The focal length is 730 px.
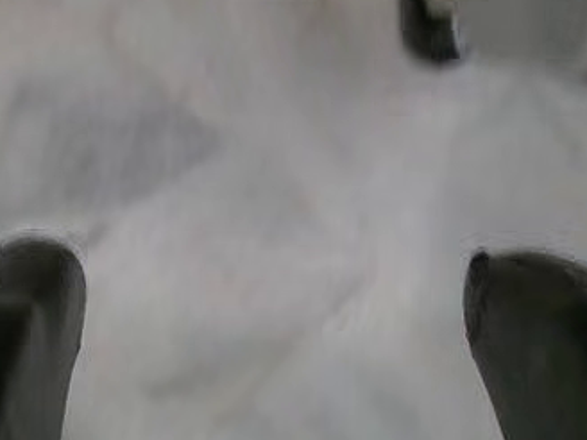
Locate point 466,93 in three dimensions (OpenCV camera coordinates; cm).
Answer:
(13.8, -10.2, 60.6)

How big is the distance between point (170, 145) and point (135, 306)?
160 mm

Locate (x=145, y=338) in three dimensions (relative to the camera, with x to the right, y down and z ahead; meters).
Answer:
(-0.140, 0.113, 0.681)

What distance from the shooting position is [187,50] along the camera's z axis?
1.940 ft

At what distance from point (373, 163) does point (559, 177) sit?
6.03 inches

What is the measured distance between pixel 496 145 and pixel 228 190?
0.743ft

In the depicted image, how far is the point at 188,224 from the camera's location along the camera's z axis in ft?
2.11

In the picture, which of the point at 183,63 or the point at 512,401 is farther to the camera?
the point at 183,63

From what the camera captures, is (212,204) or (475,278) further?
(212,204)

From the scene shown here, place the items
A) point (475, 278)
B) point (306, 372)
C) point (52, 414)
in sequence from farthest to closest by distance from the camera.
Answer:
point (306, 372) → point (475, 278) → point (52, 414)

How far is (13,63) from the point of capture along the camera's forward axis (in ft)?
1.94

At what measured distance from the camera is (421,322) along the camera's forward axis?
2.224 feet

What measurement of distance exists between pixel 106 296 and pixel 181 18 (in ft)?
0.86

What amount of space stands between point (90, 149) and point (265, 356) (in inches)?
9.92

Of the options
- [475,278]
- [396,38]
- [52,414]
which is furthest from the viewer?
[396,38]

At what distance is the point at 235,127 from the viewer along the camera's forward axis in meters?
0.61

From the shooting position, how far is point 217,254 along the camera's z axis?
25.72 inches

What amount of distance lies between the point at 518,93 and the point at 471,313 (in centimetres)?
53.5

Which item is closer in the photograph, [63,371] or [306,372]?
[63,371]

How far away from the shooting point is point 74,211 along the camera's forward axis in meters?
0.64

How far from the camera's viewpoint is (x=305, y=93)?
0.60 metres

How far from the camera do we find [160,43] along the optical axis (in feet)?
1.93

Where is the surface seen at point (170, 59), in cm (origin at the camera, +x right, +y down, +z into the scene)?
(-10.2, -13.3, 59.3)
